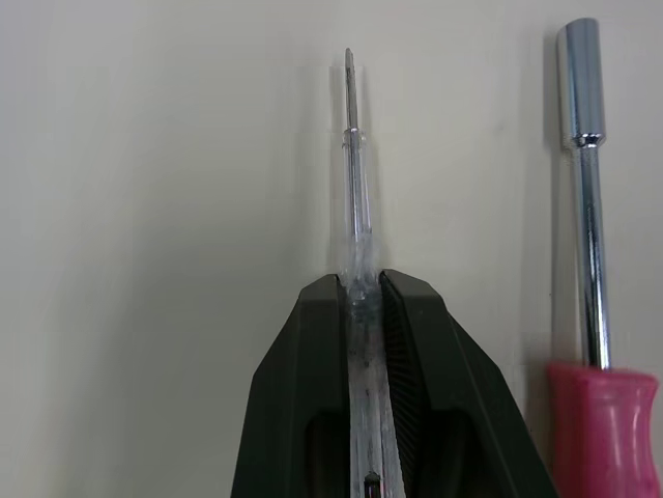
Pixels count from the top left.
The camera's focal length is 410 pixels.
Q1. From where this photo was taken, how far away is pixel (518, 54)? Measure in centimetres. Answer in JSON.
A1. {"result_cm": 10.9}

Q2. What is the distance between the camera and pixel (327, 108)? Measure in centimetres. Answer in JSON.
A2. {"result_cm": 11.2}

Q3. Which sits further from the lens, pixel (330, 178) or pixel (385, 349)? Answer in JSON.
A3. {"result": "pixel (330, 178)"}

